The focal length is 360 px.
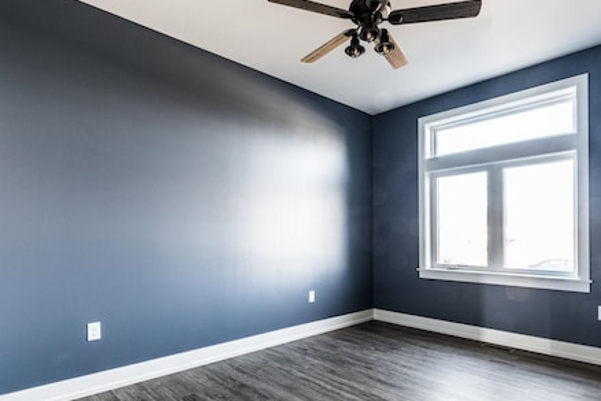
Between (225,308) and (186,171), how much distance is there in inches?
49.1

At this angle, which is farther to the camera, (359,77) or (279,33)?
(359,77)

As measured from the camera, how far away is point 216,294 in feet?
10.5

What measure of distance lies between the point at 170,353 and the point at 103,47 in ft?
7.78

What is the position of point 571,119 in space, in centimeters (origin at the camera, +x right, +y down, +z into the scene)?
(247, -72, 325)

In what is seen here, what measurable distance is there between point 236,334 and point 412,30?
2.97m

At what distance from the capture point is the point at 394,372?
108 inches

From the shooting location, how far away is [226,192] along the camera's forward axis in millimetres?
3349

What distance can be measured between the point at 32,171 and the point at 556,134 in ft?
13.7

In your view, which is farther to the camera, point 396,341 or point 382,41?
point 396,341

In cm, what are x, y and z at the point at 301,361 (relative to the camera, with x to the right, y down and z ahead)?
(2, 141, 304)

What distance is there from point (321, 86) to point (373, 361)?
2.88 metres

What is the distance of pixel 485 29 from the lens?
2883 mm

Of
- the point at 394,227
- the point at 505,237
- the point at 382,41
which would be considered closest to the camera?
the point at 382,41

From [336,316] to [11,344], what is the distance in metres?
2.96

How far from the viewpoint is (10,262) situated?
2.31 m

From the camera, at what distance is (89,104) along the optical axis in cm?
270

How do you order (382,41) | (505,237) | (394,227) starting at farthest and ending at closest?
(394,227) > (505,237) > (382,41)

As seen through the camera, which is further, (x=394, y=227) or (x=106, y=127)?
(x=394, y=227)

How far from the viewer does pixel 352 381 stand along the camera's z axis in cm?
261

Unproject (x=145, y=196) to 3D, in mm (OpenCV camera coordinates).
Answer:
(-1190, -18, 2879)

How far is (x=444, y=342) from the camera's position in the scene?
11.5 feet

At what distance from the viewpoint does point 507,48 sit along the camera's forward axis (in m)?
3.16
